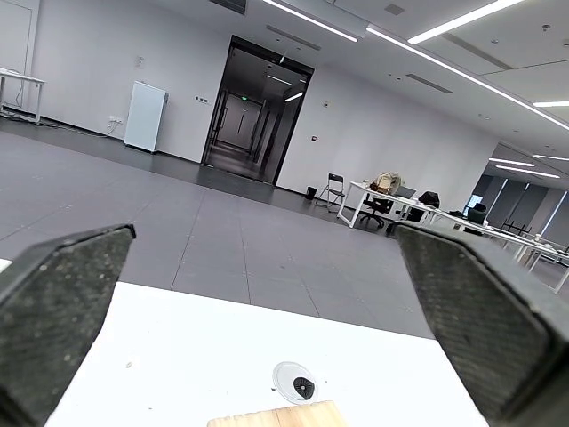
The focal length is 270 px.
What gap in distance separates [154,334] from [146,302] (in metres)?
0.064

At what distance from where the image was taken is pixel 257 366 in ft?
1.101

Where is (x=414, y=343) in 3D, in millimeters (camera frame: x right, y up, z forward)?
(255, -229, 501)

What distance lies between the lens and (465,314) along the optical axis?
62mm

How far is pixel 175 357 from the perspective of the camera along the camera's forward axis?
0.312 meters

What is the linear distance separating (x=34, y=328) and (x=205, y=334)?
0.335 m

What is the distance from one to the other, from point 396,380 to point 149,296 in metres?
0.379

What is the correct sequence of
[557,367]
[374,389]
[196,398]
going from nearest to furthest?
[557,367] < [196,398] < [374,389]

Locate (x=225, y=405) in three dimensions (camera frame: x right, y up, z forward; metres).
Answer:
(-0.053, -0.189, 0.276)

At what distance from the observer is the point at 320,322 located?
468 mm

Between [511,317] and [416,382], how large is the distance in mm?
447

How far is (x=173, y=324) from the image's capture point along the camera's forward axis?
359mm

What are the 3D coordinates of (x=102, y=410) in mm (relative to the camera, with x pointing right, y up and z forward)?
(-153, -167, 236)

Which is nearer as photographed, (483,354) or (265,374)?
(483,354)

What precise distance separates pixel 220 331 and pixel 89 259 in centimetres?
33.7

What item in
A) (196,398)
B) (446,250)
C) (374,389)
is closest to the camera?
(446,250)

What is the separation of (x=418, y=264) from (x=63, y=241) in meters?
0.095

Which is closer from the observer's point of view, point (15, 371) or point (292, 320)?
point (15, 371)

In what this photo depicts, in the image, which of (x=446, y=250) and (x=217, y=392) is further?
(x=217, y=392)

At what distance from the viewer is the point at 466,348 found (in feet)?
0.205

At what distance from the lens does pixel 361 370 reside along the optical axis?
387 millimetres

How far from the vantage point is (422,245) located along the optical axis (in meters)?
0.079

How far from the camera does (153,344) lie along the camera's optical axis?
0.318 m
